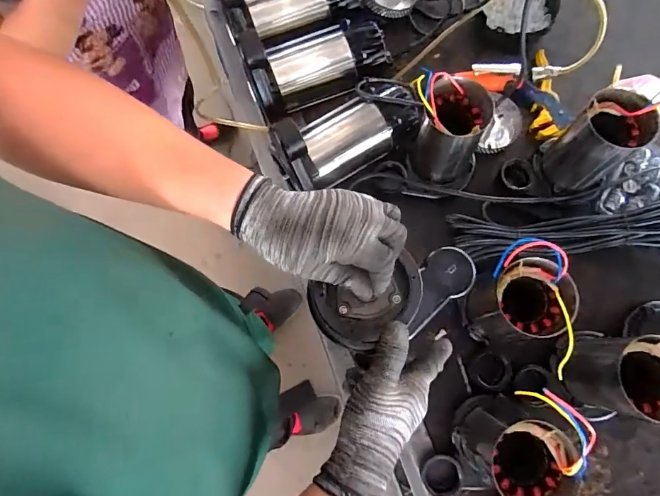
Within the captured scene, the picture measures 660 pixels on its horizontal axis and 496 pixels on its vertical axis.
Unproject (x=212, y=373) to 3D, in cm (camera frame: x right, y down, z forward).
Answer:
(-9.4, 10.2, 33.3)

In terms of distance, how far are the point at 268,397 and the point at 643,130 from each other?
0.591 metres

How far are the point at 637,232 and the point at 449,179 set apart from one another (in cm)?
28.4

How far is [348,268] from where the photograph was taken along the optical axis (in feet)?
1.197

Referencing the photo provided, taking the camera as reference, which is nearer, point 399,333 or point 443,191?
point 399,333

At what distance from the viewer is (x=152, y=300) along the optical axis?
29.5cm

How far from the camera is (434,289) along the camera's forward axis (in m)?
0.405

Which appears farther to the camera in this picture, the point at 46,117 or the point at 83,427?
the point at 46,117

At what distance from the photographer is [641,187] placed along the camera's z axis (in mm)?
626

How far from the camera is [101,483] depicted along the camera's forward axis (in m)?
0.232

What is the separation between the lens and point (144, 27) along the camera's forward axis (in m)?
0.765

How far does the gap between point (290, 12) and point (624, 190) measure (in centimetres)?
63.4

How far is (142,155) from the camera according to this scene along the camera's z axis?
34.2 cm

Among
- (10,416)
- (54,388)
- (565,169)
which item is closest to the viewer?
(10,416)

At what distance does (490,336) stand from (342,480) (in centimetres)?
33.2

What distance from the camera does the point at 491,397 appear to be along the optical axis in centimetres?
55.8

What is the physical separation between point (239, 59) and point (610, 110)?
665mm

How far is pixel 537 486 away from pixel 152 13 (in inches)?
37.90

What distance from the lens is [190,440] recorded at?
0.306 metres

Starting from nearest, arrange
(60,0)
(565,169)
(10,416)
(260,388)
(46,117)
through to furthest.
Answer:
(10,416) < (46,117) < (260,388) < (60,0) < (565,169)

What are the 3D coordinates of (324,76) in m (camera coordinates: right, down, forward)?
(-0.007, -0.286, 0.669)

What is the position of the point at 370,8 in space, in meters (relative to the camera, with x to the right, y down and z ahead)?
(0.073, -0.429, 0.709)

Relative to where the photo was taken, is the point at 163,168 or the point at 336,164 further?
the point at 336,164
